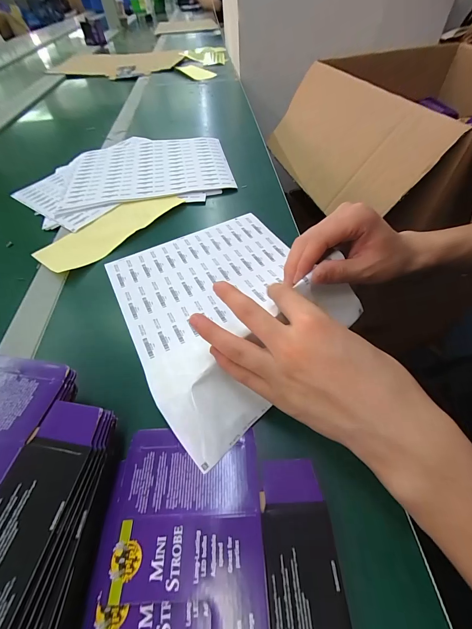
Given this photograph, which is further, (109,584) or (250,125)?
(250,125)

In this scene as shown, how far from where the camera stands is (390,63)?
65.6 centimetres

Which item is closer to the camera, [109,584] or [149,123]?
[109,584]

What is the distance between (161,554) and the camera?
0.551 feet

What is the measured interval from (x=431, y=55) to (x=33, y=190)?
37.10 inches

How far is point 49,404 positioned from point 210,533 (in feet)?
0.458

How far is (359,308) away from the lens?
0.283 metres

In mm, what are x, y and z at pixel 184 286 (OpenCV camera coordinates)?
(-60, -32, 322)

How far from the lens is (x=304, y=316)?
188 millimetres

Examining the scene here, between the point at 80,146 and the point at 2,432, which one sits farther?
the point at 80,146

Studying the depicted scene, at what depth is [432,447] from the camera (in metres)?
0.156

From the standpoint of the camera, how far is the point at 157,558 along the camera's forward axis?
6.56 inches

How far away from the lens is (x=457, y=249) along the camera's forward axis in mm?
285

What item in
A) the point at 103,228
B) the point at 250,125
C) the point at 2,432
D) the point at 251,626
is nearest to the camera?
the point at 251,626

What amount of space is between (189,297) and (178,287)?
21 millimetres

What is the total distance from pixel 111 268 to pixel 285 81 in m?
0.909

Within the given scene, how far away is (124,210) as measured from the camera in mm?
415

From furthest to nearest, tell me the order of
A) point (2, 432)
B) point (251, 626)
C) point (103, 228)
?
point (103, 228) → point (2, 432) → point (251, 626)

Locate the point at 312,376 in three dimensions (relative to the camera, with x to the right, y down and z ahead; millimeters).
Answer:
(50, 41, 181)

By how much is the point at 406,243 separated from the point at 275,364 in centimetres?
18.5

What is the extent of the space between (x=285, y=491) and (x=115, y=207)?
1.411 feet

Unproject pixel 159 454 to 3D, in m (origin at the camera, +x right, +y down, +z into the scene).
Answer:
(-0.057, 0.105, 0.206)

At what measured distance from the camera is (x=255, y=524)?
6.93 inches
